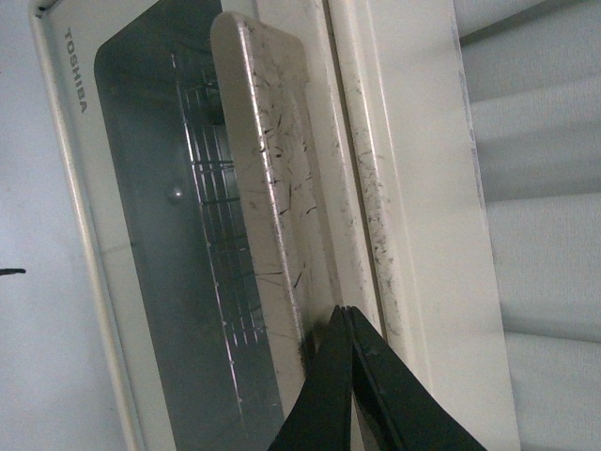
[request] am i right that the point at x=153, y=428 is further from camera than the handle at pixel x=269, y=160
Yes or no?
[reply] yes
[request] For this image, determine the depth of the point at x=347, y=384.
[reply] 70 mm
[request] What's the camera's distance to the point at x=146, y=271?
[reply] 189 mm
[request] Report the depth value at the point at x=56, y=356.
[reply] 218 mm
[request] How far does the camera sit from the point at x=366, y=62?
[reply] 107 mm
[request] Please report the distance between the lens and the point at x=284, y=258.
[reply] 91 mm
